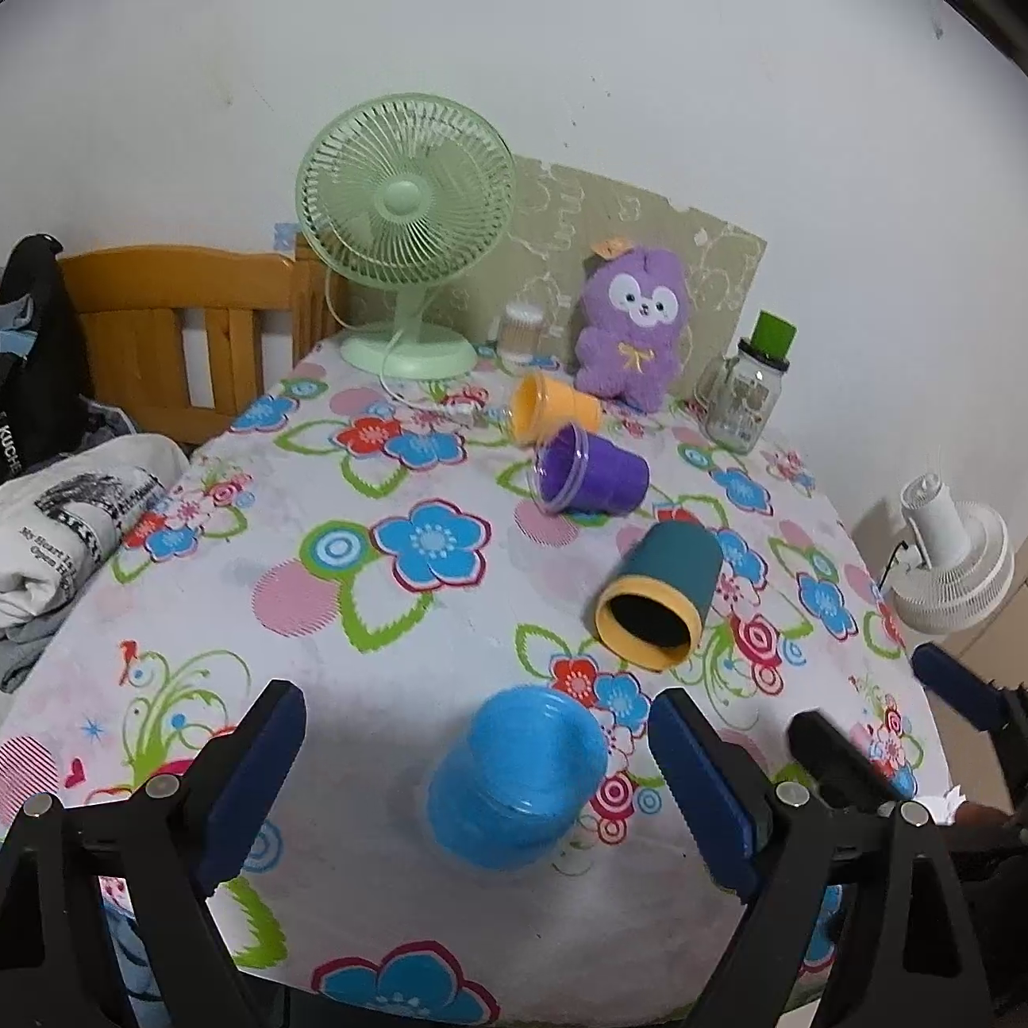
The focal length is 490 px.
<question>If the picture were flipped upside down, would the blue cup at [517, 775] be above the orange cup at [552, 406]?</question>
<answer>yes</answer>
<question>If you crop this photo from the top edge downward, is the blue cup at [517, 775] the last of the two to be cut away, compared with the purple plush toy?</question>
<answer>yes</answer>
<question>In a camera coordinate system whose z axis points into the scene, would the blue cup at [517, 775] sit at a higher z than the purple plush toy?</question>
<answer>no</answer>
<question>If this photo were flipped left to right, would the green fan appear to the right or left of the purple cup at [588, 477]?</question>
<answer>right</answer>
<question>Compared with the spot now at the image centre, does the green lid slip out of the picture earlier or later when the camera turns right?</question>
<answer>later</answer>
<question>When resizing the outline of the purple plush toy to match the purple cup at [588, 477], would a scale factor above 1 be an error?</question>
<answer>yes</answer>
